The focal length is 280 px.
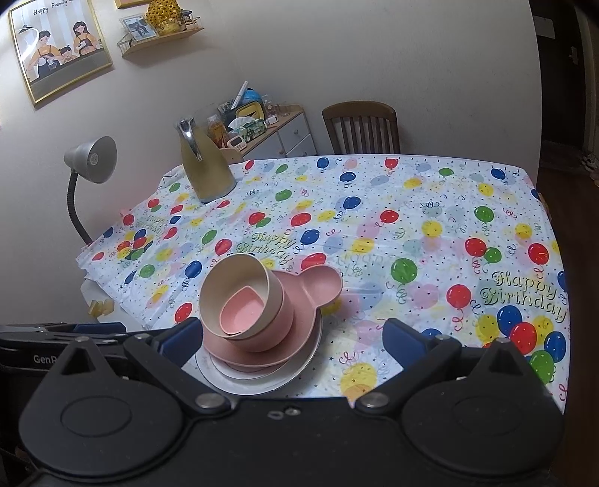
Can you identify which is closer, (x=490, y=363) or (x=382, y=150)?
(x=490, y=363)

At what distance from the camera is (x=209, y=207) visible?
32.82 inches

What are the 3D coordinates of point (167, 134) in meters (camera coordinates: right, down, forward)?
(-0.588, -0.564, 1.122)

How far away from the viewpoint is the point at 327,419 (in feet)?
0.170

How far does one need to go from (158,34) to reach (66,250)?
1015 mm

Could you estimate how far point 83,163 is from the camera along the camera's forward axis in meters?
0.566

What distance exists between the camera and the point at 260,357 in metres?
0.358

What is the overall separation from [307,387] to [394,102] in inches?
52.16

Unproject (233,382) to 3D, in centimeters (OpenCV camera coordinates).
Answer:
(-8.4, 17.7, 35.4)

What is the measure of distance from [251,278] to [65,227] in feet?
3.067

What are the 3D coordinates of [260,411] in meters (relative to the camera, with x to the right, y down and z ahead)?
(-0.007, 0.034, 0.054)

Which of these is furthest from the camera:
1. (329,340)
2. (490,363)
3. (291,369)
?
(329,340)

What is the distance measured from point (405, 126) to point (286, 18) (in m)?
0.838

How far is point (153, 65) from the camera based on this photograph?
95.6 centimetres

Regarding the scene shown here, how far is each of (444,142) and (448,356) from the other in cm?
143.1

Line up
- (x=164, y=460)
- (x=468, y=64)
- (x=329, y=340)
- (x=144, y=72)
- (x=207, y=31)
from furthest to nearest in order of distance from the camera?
(x=207, y=31) → (x=144, y=72) → (x=468, y=64) → (x=329, y=340) → (x=164, y=460)

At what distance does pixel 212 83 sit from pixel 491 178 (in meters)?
1.399

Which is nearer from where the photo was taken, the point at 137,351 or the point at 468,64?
the point at 137,351

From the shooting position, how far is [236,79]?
54.71 inches

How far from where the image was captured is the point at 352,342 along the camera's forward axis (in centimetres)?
36.9

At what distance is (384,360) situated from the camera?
0.334 meters

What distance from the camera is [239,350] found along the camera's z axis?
1.242ft

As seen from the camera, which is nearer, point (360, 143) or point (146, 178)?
point (146, 178)
